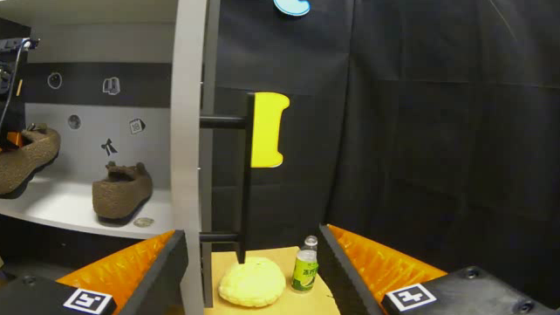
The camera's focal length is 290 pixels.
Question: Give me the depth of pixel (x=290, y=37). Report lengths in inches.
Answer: The depth is 39.9 inches.

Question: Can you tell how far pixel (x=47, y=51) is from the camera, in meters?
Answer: I'd estimate 0.489 meters.

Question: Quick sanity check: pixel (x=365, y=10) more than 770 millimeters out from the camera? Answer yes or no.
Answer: yes

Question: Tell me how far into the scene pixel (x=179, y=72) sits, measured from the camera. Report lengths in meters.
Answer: It's roughly 0.130 meters from the lens.

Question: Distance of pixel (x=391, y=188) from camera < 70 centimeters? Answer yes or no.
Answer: no

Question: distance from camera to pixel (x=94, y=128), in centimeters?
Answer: Depth: 59.6 centimeters.

